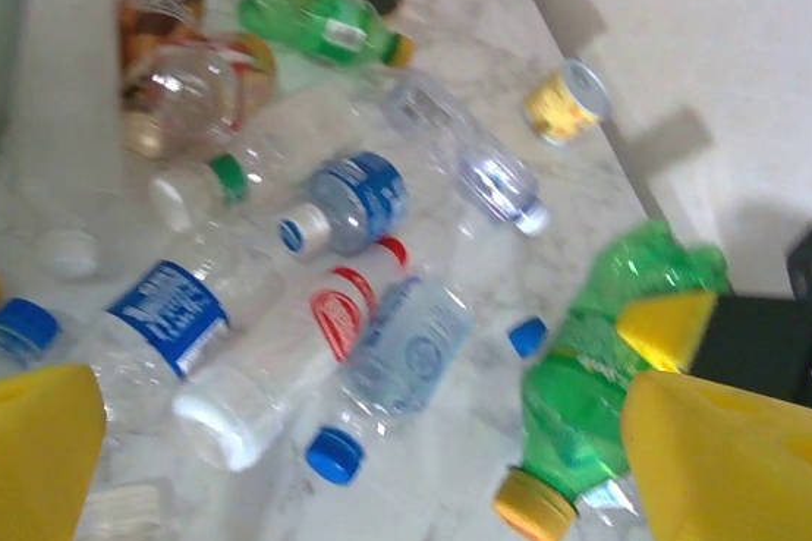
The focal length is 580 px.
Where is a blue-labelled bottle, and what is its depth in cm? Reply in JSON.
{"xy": [169, 310], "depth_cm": 29.8}
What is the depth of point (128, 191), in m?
0.35
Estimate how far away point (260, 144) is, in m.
0.38
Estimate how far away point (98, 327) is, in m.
0.29
